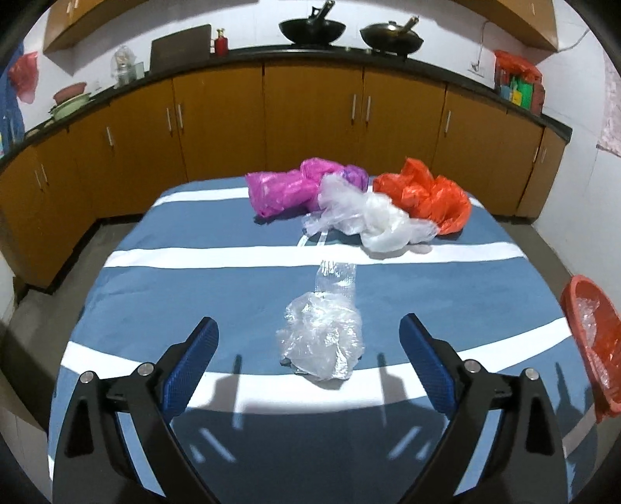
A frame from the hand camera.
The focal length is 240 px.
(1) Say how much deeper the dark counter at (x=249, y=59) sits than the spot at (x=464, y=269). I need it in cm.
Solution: Just about 42.7 cm.
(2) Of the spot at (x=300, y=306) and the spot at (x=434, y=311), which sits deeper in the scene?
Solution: The spot at (x=434, y=311) is deeper.
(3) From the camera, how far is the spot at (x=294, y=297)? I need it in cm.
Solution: Estimated at 19.6 cm.
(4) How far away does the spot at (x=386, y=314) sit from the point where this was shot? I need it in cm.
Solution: Maybe 18.3 cm.
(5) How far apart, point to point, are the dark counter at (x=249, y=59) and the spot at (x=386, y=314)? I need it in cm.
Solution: Close to 93.8 cm.
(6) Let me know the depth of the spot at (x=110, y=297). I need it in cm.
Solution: Around 17.6 cm.
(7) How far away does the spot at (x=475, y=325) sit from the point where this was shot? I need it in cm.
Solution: Around 17.0 cm.
